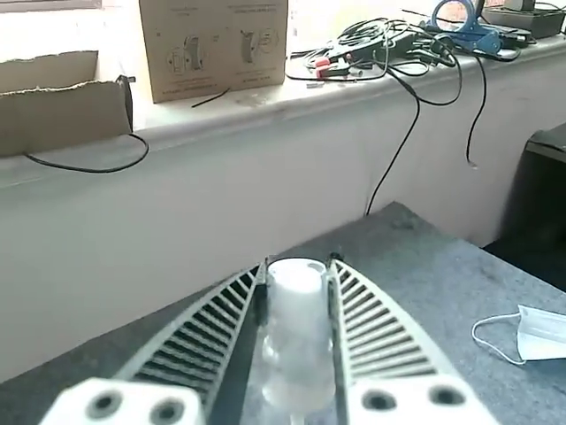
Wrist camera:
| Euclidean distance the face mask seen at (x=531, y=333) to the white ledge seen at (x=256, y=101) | 446 millimeters |
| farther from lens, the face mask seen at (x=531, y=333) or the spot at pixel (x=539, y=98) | The spot at pixel (x=539, y=98) |
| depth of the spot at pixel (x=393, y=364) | 88 millimeters |
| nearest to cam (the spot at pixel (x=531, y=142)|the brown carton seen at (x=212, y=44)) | The brown carton seen at (x=212, y=44) |
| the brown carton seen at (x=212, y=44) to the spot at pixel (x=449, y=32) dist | 447 millimeters |
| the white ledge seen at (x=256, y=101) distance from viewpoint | 468 millimeters |
